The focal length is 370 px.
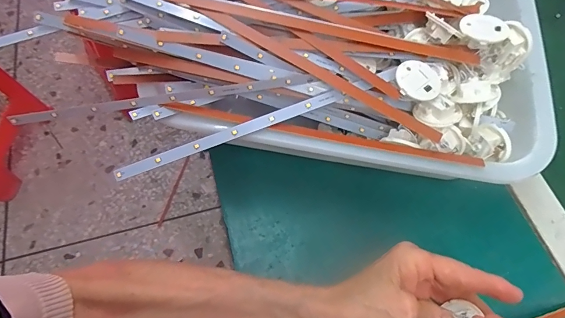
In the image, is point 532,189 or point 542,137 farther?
point 532,189

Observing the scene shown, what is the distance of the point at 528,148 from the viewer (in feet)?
1.036

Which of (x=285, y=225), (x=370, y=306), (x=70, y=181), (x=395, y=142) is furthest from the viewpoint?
(x=70, y=181)

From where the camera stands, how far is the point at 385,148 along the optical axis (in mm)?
313

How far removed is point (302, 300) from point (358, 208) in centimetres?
13.9

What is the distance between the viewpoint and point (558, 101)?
45.1cm

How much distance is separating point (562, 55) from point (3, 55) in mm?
1773

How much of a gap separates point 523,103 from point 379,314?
239 millimetres

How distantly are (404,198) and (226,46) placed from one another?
0.771 feet

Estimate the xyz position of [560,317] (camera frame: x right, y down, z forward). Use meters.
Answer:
(0.242, 0.138, 0.322)

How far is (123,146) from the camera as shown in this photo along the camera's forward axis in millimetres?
1267

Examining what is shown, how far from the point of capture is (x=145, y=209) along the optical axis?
1.173m

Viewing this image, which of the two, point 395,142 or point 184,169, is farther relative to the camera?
point 184,169

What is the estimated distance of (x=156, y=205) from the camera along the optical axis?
118.2cm

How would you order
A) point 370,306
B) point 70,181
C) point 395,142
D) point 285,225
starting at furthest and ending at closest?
1. point 70,181
2. point 285,225
3. point 395,142
4. point 370,306

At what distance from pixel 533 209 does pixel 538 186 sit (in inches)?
1.06

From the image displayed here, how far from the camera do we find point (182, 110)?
0.320m

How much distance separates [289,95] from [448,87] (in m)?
0.138

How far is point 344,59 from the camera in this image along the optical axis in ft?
1.043

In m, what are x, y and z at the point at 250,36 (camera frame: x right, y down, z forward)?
(-0.027, -0.106, 0.319)

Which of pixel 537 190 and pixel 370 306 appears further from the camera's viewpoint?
pixel 537 190

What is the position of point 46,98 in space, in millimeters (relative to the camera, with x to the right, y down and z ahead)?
(-883, -228, 1382)

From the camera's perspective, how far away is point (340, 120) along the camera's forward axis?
34.1 cm
